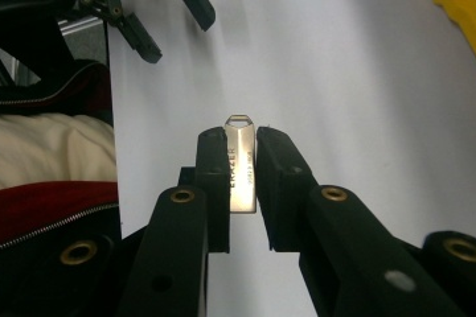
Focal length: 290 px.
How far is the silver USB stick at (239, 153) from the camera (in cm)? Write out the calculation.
Real span ≈ 3.4 cm
Endpoints: (239, 115), (240, 213)
Span in pixels = sqrt((240 - 239)^2 + (213 - 115)^2) = 98 px
Distance from the camera = focal length * real span / span in pixels = 290 * 3.4 / 98 = 10.1 cm
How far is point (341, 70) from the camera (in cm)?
27.5
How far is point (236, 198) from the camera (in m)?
0.097
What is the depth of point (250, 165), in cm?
9.9
